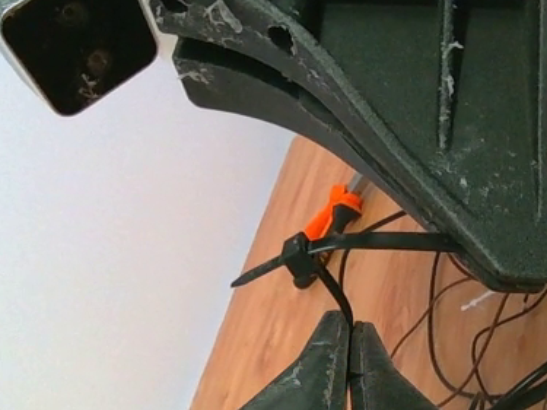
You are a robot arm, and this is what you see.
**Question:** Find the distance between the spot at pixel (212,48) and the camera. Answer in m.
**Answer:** Roughly 0.169 meters.

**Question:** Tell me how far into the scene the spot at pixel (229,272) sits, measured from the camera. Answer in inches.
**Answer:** Roughly 29.1 inches.

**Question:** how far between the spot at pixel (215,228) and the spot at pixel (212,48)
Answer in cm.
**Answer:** Roughly 59.4 centimeters.

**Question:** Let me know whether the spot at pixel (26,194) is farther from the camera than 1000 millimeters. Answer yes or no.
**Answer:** No.

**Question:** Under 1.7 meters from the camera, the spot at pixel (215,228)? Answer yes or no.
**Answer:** Yes.

